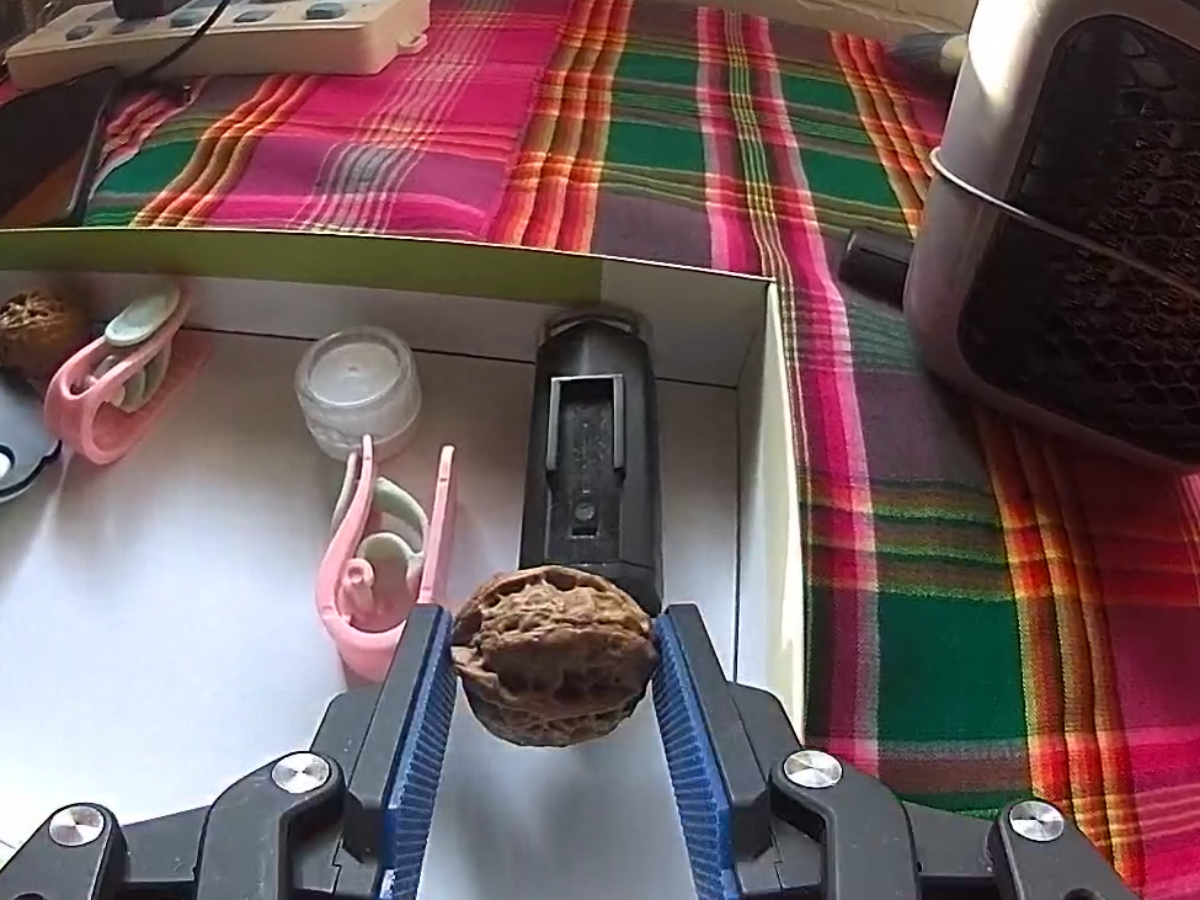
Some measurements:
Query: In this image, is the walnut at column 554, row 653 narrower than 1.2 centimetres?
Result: Nope
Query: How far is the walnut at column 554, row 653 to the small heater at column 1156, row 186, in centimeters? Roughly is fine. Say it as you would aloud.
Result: Fifteen centimetres
